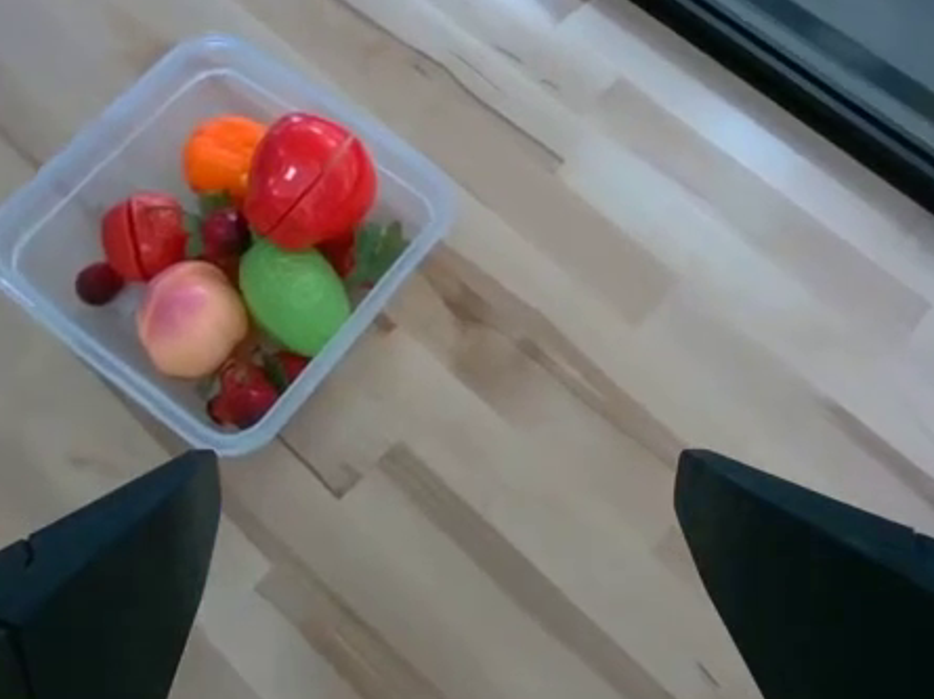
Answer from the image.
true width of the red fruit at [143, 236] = 1.8 inches
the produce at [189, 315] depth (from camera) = 12.7 inches
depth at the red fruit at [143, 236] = 13.3 inches
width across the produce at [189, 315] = 1.9 inches
